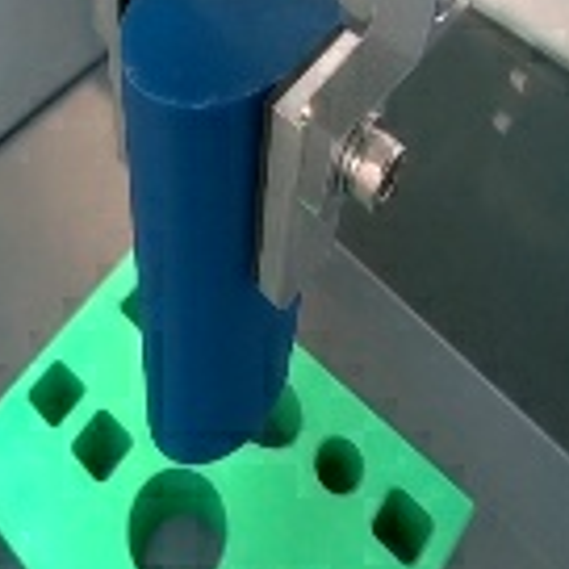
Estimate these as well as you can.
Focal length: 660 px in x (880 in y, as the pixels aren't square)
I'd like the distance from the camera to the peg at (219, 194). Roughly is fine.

12 cm.

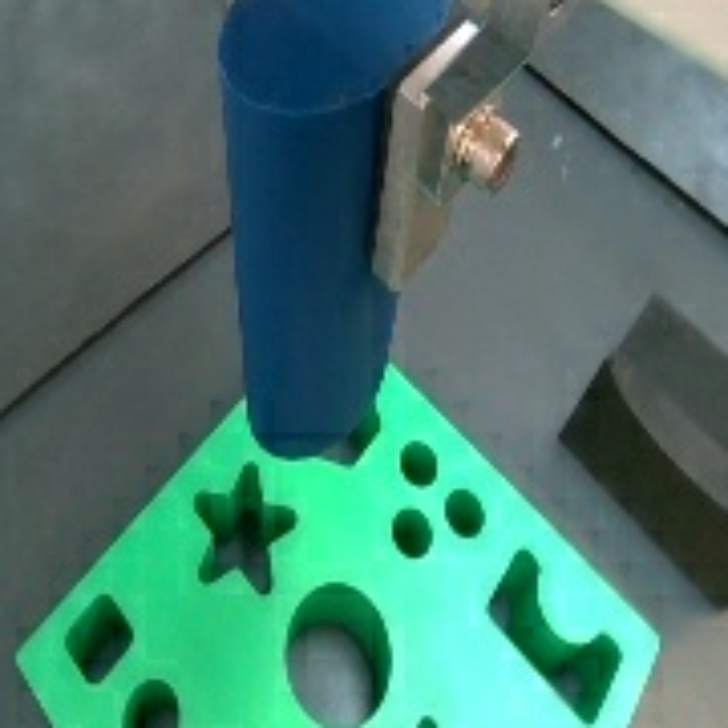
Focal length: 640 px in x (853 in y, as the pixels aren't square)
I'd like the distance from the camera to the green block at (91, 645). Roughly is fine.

33 cm.

